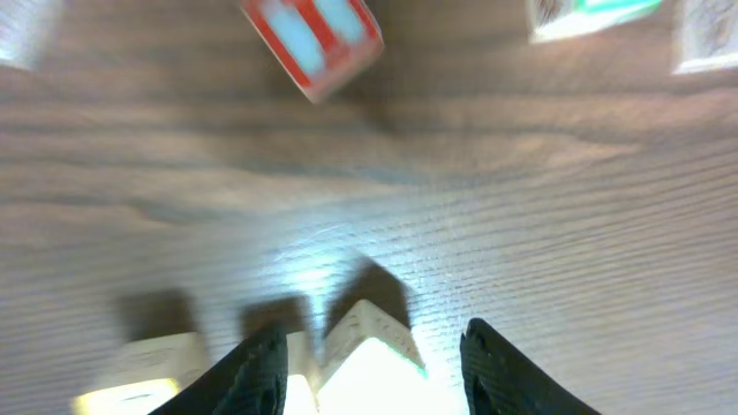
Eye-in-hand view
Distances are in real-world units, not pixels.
What is the Euclidean distance between the spot at pixel [311, 22] and the spot at pixel [589, 379]? about 20.3 cm
Could you work out the distance between the spot at pixel [386, 239] and the spot at pixel [66, 203]? about 12.3 cm
What is the distance between the camera and the spot at pixel [659, 157]? about 16.1 cm
